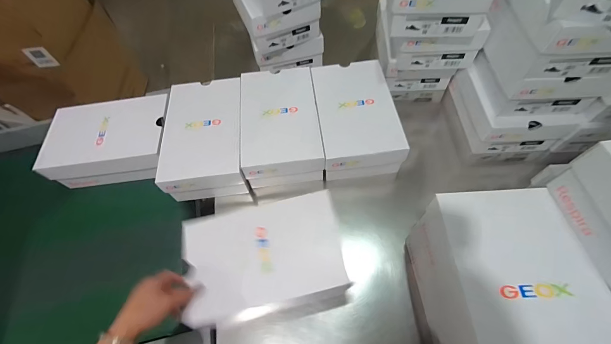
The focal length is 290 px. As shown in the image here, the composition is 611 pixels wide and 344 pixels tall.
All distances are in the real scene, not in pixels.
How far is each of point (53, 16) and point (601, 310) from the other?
1.915 metres

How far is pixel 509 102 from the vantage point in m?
0.623

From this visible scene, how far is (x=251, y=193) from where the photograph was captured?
28.09 inches

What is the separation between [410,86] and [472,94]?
0.170m

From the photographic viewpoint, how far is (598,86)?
0.569 m

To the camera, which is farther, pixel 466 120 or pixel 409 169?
pixel 409 169

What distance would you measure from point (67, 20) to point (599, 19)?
1.824 metres

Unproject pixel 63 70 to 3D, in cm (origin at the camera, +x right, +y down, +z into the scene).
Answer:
(-112.1, -47.2, 134.1)

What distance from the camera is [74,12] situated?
1.341 m

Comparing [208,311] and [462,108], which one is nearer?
[208,311]

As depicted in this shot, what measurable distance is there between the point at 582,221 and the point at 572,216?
1.4cm

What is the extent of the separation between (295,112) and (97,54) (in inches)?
56.31

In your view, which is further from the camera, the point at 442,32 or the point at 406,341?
the point at 442,32

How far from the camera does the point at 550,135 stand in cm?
66.0

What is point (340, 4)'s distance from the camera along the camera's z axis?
133.3 centimetres

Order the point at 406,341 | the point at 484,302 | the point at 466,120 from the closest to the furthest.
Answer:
the point at 484,302
the point at 406,341
the point at 466,120

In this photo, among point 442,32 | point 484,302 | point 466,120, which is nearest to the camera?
point 484,302

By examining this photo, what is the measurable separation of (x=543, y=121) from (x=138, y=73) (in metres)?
2.063

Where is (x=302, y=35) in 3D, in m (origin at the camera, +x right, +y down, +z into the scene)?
(-0.008, -0.370, 0.787)

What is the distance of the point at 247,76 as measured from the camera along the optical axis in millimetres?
743

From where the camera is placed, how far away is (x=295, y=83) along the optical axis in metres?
0.730

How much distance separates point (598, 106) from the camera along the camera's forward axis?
59.7 cm

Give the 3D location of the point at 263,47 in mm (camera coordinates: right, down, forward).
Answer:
(-113, -332, 775)
